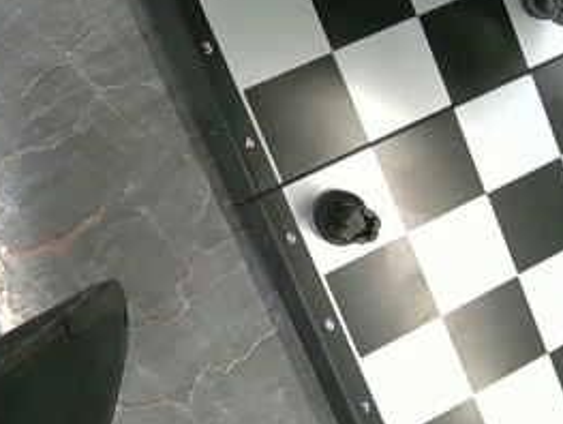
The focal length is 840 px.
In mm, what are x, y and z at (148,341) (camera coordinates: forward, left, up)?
(280, 43, -42)

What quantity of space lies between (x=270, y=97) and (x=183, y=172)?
0.127ft

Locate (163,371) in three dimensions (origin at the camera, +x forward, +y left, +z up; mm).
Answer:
(282, 38, -52)

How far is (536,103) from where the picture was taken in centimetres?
28.4

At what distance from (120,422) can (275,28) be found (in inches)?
5.37

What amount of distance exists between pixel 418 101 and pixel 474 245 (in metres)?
0.053

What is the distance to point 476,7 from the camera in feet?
0.904

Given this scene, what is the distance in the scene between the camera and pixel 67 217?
27.1 centimetres

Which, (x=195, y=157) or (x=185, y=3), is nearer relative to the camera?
(x=185, y=3)

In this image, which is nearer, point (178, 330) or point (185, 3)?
point (185, 3)

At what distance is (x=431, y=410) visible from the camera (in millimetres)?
286

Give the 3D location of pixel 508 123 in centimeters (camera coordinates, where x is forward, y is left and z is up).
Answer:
(28.2, -7.8, 3.1)

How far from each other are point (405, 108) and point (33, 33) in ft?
0.390

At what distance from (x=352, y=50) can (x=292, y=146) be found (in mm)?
37

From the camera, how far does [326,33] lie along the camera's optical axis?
0.872ft

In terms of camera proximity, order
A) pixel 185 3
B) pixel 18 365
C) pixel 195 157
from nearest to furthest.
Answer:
1. pixel 18 365
2. pixel 185 3
3. pixel 195 157

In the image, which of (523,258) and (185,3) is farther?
(523,258)

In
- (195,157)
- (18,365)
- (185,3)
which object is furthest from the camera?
(195,157)

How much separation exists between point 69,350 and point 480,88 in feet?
0.634

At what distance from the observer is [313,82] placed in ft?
0.875

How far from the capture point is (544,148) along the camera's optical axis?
11.27 inches

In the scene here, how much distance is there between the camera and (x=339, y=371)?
0.912 ft

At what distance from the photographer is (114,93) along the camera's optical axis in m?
0.270
